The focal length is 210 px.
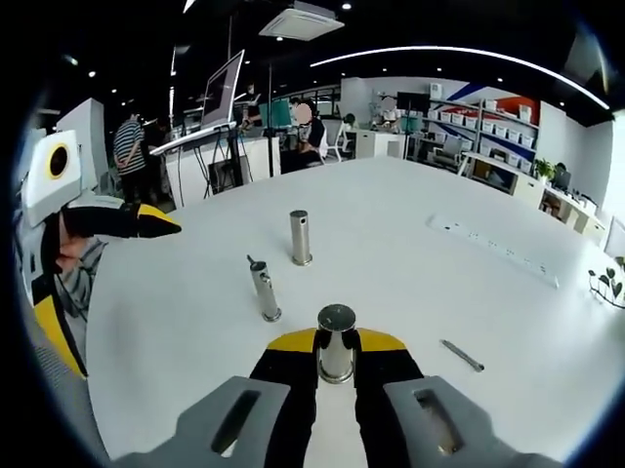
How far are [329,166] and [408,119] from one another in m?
3.720

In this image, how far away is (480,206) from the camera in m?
0.453

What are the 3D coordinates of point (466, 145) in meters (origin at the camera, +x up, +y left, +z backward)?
(2.123, -3.193, -3.538)

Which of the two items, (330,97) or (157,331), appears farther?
(330,97)

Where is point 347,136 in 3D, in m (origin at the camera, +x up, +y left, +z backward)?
(1.928, -0.412, -3.510)

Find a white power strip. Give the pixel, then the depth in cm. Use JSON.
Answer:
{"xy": [498, 249], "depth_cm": 27.8}

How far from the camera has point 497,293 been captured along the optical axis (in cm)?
19.3

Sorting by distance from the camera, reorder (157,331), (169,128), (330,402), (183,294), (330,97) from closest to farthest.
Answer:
(330,402) → (157,331) → (183,294) → (169,128) → (330,97)

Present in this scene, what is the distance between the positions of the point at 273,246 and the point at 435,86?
230.12 inches

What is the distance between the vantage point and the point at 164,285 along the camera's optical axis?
0.684ft

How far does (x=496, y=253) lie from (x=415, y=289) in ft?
0.670

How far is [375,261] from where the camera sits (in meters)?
0.260

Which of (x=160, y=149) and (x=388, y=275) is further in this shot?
(x=160, y=149)

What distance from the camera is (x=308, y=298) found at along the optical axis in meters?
0.207

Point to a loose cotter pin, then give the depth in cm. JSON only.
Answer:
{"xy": [463, 355], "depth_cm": 13.6}

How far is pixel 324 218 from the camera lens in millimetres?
360

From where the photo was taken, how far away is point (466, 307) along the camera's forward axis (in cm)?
18.4

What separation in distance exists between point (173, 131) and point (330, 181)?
4099 mm

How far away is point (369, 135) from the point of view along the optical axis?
3.083 metres
